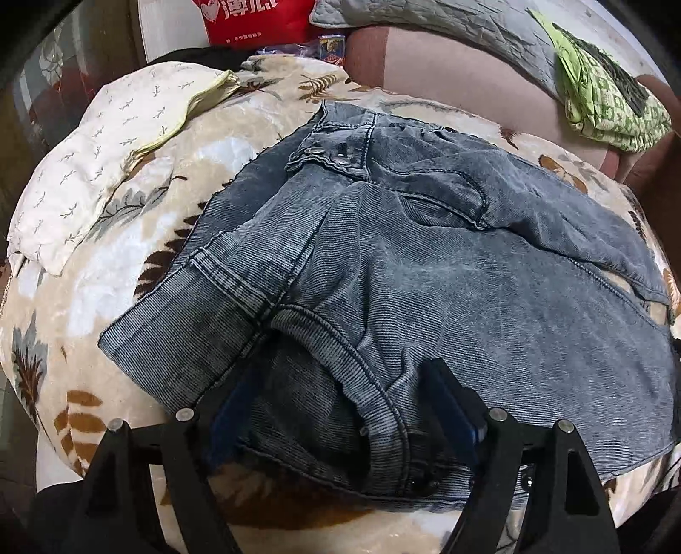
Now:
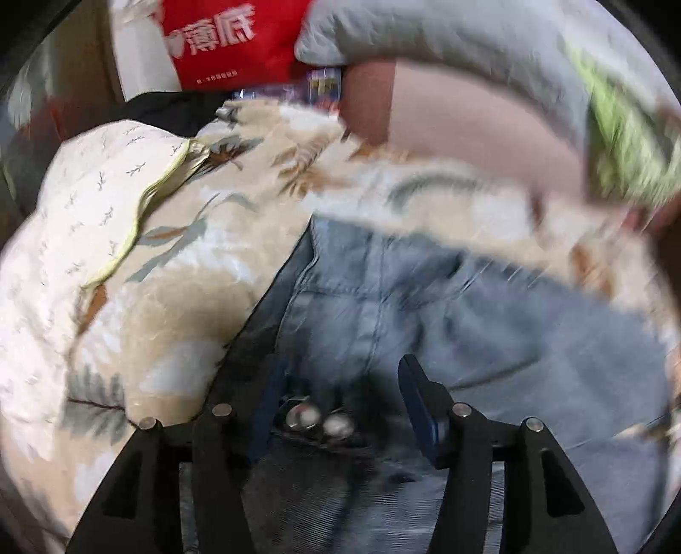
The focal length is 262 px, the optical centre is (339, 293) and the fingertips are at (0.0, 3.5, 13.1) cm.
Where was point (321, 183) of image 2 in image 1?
[329, 99]
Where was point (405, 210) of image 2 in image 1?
[394, 110]
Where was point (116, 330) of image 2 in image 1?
[163, 165]
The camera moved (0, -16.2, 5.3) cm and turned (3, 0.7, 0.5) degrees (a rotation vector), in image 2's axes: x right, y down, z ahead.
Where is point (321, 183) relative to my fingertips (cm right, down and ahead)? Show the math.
Same point in image 1: (329, 99)
Lens distortion: too large to triangulate
Depth by eye ≈ 30.6 cm
Right of the camera ≈ -2.3 cm
Down from the camera ≈ -13.6 cm
Offset = (right, down, depth) − fingertips = (-2.3, -13.6, 30.6) − (0.0, 3.5, 13.1) = (-2.3, -17.1, 17.5) cm
Would closing now pinch that exact spot? no
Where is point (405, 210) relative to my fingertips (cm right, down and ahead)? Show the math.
Same point in image 1: (394, 110)
Lens distortion: too large to triangulate
Depth by eye ≈ 27.9 cm
Right of the camera ≈ 7.5 cm
Down from the camera ≈ -9.3 cm
Offset = (right, down, depth) − fingertips = (7.5, -9.3, 27.9) − (0.0, 3.5, 13.1) = (7.5, -12.8, 14.8) cm
Would closing now pinch that exact spot? no
